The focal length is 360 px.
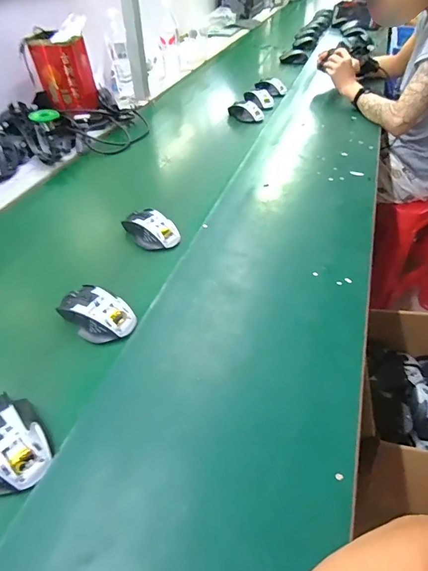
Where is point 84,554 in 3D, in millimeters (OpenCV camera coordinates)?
(-114, 236, 320)

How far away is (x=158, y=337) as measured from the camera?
1.655ft

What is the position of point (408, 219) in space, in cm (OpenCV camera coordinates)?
(67.0, -22.8, 125.6)

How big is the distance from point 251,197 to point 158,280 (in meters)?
0.294

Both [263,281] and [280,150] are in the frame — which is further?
[280,150]

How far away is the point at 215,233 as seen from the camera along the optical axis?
25.73 inches

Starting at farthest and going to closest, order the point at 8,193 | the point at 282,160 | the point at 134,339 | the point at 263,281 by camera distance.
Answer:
1. the point at 282,160
2. the point at 8,193
3. the point at 263,281
4. the point at 134,339

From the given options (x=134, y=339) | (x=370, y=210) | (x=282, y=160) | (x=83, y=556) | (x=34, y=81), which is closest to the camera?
(x=83, y=556)

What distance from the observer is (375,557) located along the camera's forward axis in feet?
0.916

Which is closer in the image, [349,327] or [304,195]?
[349,327]

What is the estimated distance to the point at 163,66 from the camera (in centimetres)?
134.2

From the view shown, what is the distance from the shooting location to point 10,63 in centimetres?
98.8

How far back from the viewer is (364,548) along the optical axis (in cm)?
28.6

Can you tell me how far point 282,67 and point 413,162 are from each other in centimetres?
72.4

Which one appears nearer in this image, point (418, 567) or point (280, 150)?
point (418, 567)

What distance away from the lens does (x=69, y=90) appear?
102.7 centimetres

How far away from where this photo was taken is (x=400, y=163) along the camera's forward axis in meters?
1.194

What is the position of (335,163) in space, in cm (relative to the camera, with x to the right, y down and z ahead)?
(28.2, -28.4, 84.8)

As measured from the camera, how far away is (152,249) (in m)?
0.631

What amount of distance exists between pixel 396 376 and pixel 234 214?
0.655 metres

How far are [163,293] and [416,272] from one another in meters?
1.528

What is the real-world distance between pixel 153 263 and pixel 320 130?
0.659 metres

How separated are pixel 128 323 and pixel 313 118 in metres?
0.845
